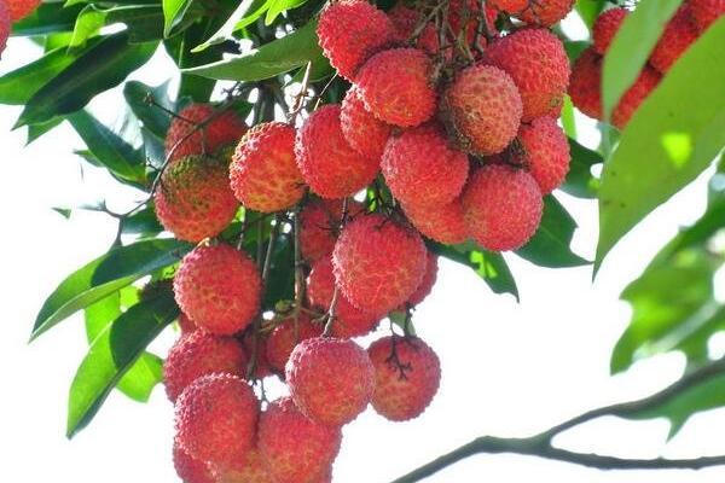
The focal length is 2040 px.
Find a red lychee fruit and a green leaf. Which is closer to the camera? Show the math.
Red lychee fruit: pixel (378, 263), depth ≈ 68.5 cm
Green leaf: pixel (106, 278), depth ≈ 82.3 cm
Comparison: 68.5 < 82.3
Closer: red lychee fruit
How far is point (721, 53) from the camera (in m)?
0.468
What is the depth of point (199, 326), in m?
0.752
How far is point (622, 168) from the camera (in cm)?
46.8
